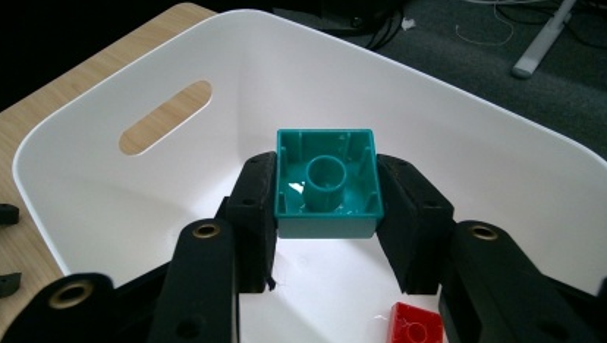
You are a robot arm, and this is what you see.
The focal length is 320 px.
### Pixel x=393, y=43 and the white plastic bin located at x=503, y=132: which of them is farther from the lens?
pixel x=393, y=43

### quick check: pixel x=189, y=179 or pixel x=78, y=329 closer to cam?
pixel x=78, y=329

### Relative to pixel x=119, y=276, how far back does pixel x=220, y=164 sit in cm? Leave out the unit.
13.7

